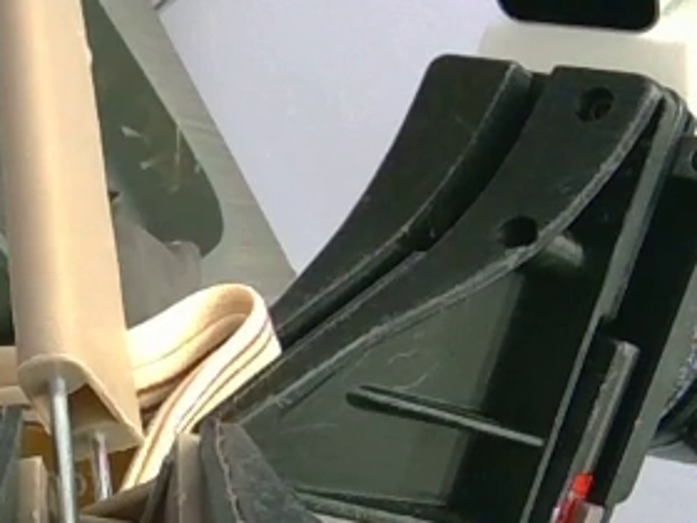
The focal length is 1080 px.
Prompt: depth of the point at <631, 417>
No need to be exact. Reply in plain English.
Response: From the viewpoint of this photo, the point at <631, 417> is 24 centimeters away.

Prompt: What's the range from the camera to the point at <31, 255>? No need to be exact. Reply in plain English.
Response: The camera is separated from the point at <31, 255> by 16 centimeters.

Prompt: What's the z-distance of the point at <546, 85> from the camera? No need to be exact. Reply in plain English.
Response: From the viewpoint of this photo, the point at <546, 85> is 25 centimeters away.

Prompt: please estimate depth for the point at <217, 496>
No need to be exact. Reply in plain English.
Response: The range from the camera to the point at <217, 496> is 11 centimeters.

Prompt: When you look at this picture and think about how far things are from the camera, which would you say is nearer, the point at <618, 63> or the point at <414, 402>? Reply in plain English.
Response: Comparing the point at <618, 63> and the point at <414, 402>, the smaller distance from the camera belongs to the point at <414, 402>.

Prompt: I need the actual distance from the point at <31, 255> to the point at <546, 85>, not the on-screen one. No need to be exact. Reply in plain English.
Response: In the real scene, the point at <31, 255> and the point at <546, 85> are separated by 14 centimeters, point to point.

